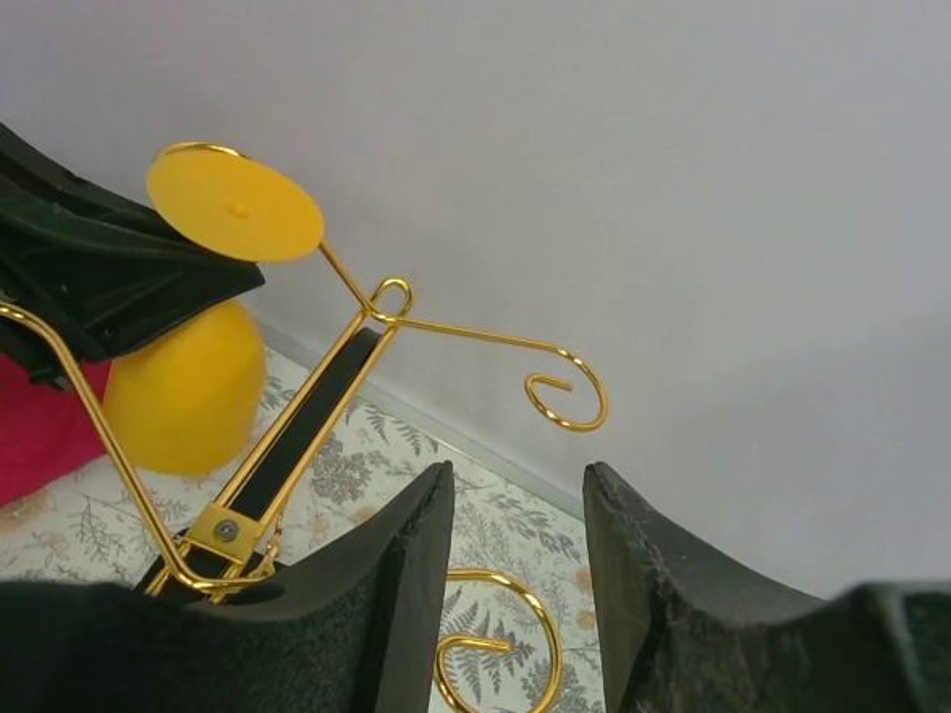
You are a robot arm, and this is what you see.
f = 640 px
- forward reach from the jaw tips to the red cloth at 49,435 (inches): 7.2
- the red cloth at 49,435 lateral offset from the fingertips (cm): 33.8 left
